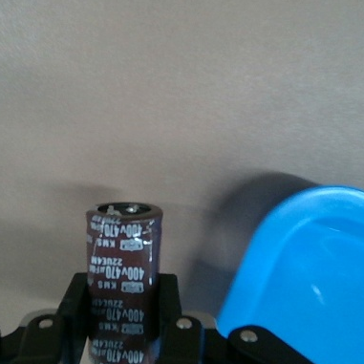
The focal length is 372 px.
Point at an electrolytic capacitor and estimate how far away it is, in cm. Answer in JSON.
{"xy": [122, 286], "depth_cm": 13.1}
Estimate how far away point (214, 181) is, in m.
0.184
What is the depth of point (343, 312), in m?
0.198
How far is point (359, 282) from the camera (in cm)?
19.5
